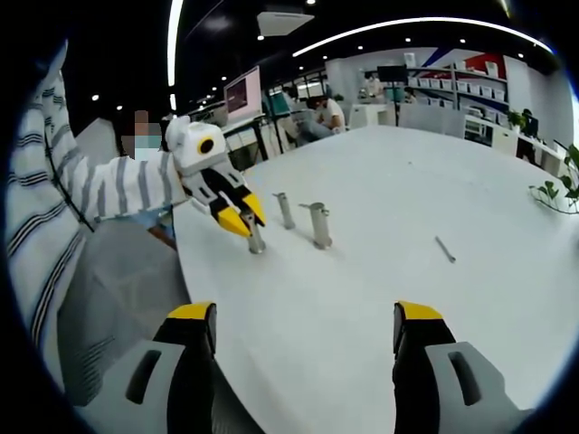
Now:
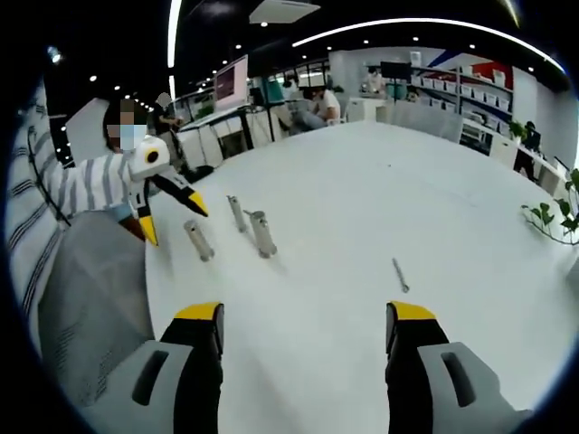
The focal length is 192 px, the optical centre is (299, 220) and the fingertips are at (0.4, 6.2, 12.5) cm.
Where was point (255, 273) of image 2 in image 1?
[312, 263]
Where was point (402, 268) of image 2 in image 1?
[445, 243]
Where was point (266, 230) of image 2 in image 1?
[325, 220]
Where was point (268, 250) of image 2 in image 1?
[323, 241]
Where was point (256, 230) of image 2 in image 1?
[315, 221]
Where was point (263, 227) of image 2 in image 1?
[324, 217]
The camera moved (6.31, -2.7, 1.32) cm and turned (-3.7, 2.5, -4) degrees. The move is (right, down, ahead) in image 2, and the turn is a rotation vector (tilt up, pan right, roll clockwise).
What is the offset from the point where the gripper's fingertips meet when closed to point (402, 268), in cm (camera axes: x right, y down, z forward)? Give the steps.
Match in image 1: (445, 243)
Lens distortion: too large to triangulate
Estimated depth ≈ 21.3 cm
Right of the camera ≈ 13.0 cm
Down from the camera ≈ 6.0 cm
From the fingertips = (right, down, depth) − fingertips = (13.0, 6.0, 21.3) − (0.4, 6.2, 12.5) = (12.6, -0.2, 8.8) cm
Would the fingertips close on that exact spot? no
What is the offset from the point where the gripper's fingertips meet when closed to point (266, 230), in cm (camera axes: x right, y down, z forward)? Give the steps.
Match in image 1: (325, 220)
Lens distortion: small
With the camera's turn undone = (325, 220) rotated by (3.7, -2.5, 4) degrees = (317, 209)
Shift in x = 317 − 266 = 51 px
Pixels from centre = 317 − 299 = 18 px
Depth = (focal length × move right − pixels from centre × move ahead) / shift = (192 × 6.31 − 18 × 1.32) / 51 = (1211.52 − 23.76) / 51 = 1187.76 / 51 = 23.3 cm
Right of the camera = (x − centre x) × depth / focal length = (266 − 299) × 23.3 / 192 = -4.0 cm
Down from the camera = (y − centre y) × depth / focal length = (230 − 220) × 23.3 / 192 = 1.2 cm
From the fingertips = (right, down, depth) − fingertips = (-4.0, 1.2, 23.3) − (0.4, 6.2, 12.5) = (-4.4, -5.0, 10.8) cm
Would the fingertips close on that exact spot? no
